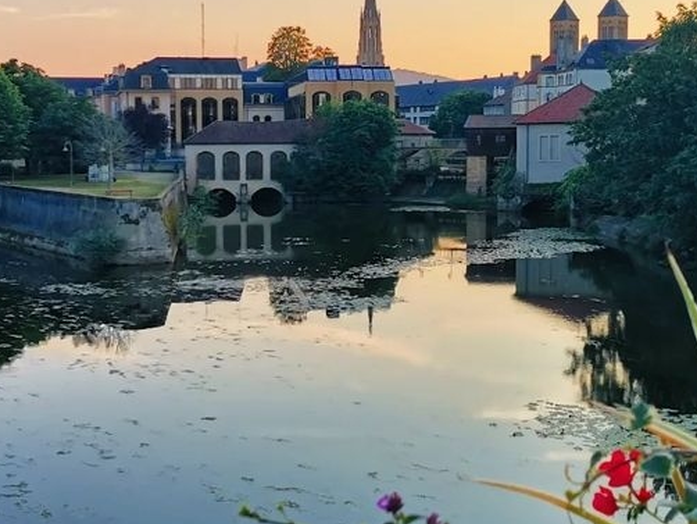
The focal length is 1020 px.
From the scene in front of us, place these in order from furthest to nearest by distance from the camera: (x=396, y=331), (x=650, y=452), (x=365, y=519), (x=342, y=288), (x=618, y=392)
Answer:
(x=342, y=288)
(x=396, y=331)
(x=618, y=392)
(x=365, y=519)
(x=650, y=452)

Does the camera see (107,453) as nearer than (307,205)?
Yes

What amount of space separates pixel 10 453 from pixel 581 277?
20810mm

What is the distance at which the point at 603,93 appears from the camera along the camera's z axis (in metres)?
36.7

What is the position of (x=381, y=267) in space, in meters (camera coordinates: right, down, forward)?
(1.02, 0.16, 32.63)

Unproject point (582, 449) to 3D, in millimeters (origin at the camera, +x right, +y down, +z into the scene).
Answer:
(3176, 2542, 14286)

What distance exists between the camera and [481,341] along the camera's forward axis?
21750mm

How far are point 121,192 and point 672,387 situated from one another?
2758 centimetres

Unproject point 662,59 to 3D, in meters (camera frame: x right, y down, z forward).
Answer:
(10.29, -6.68, 33.70)

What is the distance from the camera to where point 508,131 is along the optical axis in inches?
2243

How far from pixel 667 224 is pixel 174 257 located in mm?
15852

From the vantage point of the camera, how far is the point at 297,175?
57.9 m

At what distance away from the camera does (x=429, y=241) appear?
132ft

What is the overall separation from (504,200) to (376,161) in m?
8.40

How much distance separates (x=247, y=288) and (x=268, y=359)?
8.97 metres

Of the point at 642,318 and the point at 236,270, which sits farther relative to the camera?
the point at 236,270

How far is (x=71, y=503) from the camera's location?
12.2 meters

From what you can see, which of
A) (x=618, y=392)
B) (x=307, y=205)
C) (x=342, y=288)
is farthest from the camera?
(x=307, y=205)

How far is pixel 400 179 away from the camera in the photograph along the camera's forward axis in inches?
2387

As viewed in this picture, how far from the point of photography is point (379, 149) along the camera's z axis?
5717 centimetres

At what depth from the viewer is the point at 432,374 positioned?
1867 centimetres

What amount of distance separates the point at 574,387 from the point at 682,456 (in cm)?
1535

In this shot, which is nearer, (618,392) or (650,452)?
(650,452)
